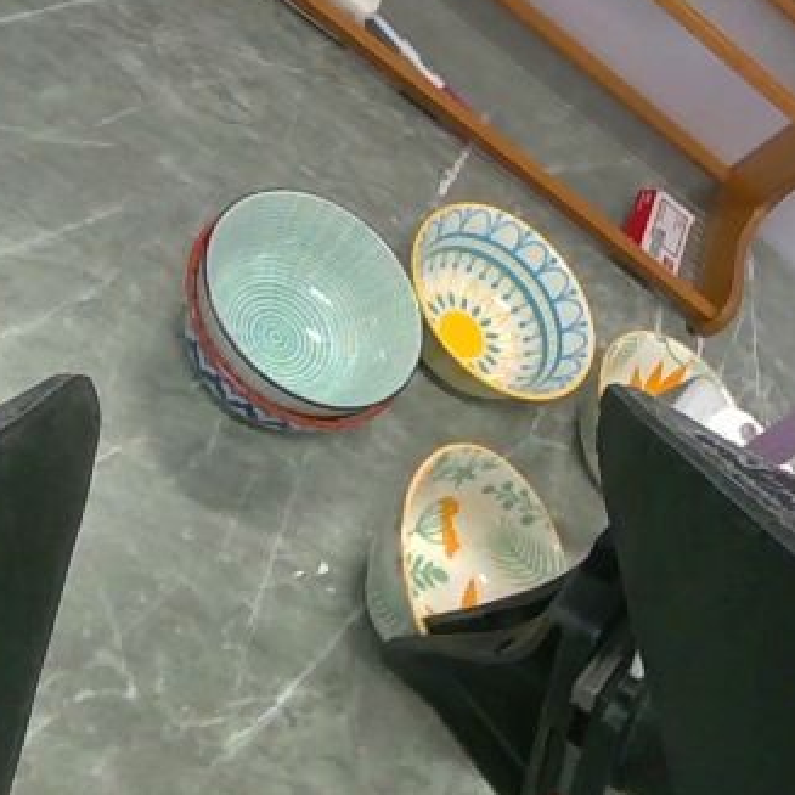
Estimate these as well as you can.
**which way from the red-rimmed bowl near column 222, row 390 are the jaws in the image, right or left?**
Right

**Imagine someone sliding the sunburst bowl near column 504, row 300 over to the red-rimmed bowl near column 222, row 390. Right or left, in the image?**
Left

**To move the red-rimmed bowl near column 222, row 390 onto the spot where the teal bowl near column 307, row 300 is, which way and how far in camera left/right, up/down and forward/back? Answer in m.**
0.035 meters right / 0.038 meters up / 0.046 meters forward

